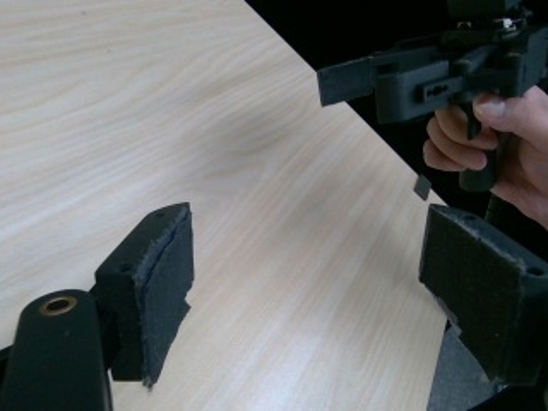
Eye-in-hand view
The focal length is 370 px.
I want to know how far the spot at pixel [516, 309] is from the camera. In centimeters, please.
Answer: ~6.7 centimeters.
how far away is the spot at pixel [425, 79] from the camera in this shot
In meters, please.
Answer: ~0.188 meters.
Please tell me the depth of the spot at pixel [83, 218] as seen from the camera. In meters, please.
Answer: ~0.231 meters.
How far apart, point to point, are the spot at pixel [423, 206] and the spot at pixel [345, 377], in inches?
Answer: ~10.3 inches.
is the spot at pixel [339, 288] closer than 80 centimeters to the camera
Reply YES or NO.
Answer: YES.
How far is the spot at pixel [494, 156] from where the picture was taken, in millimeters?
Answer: ~266 millimeters.
